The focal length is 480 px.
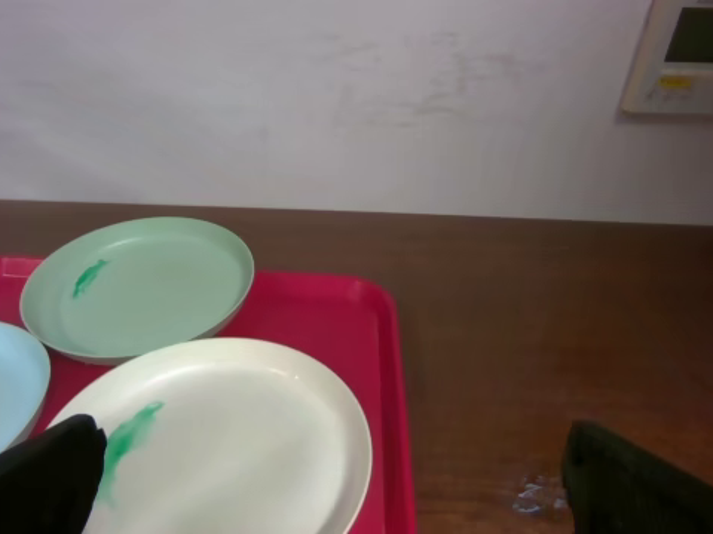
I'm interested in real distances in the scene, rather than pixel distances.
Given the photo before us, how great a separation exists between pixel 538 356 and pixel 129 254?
0.389 metres

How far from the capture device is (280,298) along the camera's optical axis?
447 millimetres

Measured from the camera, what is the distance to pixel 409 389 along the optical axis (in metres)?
0.361

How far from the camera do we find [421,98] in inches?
23.13

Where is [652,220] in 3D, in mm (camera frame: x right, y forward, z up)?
(414, 695, 66)

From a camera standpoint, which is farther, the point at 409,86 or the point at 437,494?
the point at 409,86

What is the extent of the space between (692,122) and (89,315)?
0.726m

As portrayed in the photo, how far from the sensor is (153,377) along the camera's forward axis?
0.329 metres

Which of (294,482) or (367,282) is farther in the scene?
(367,282)

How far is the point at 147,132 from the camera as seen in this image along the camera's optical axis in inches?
22.96

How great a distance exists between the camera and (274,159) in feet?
2.008

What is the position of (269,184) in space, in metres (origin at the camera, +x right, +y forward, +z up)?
(-0.115, 0.630, 0.108)

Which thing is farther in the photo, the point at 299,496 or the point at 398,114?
the point at 398,114

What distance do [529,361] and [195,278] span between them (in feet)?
1.008

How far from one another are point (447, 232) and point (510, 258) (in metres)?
0.090

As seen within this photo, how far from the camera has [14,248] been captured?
501mm

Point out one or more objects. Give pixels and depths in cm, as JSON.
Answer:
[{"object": "mint-green plate", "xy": [141, 282], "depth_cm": 44.0}, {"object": "white plate", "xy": [247, 430], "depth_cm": 30.8}]

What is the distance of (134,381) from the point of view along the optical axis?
1.053 ft
